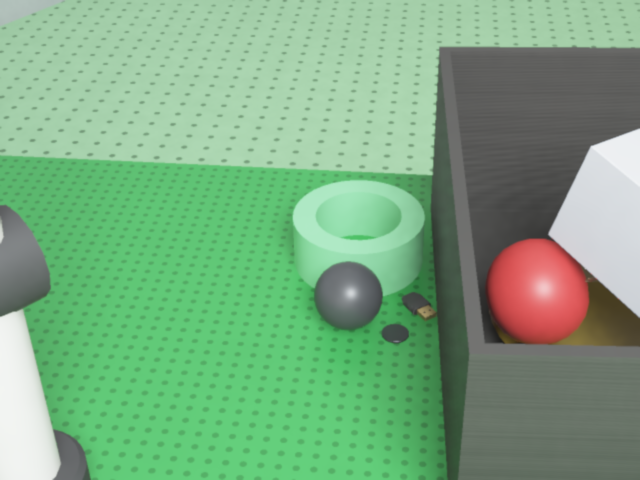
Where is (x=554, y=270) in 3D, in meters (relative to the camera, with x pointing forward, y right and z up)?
(0.740, 0.173, -0.023)

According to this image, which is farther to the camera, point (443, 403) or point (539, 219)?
point (539, 219)

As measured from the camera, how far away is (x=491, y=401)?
1.873 ft

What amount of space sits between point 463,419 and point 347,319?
23.1 centimetres

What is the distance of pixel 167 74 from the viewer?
2962mm

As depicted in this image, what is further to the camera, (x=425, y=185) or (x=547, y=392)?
(x=425, y=185)

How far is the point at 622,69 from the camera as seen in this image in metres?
0.869

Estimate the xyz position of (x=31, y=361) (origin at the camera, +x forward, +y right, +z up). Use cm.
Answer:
(61.0, -17.6, -7.4)

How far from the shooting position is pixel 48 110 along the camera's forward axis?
2791mm

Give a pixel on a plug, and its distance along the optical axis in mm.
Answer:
[418, 306], 841 mm

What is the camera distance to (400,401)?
2.496 ft

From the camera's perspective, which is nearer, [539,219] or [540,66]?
[540,66]

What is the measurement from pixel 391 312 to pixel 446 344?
0.124 meters

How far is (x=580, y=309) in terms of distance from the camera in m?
0.749

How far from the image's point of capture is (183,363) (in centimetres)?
80.0

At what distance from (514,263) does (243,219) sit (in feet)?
1.015

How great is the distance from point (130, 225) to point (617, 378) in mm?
541

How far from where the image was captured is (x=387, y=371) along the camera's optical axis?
0.788 m
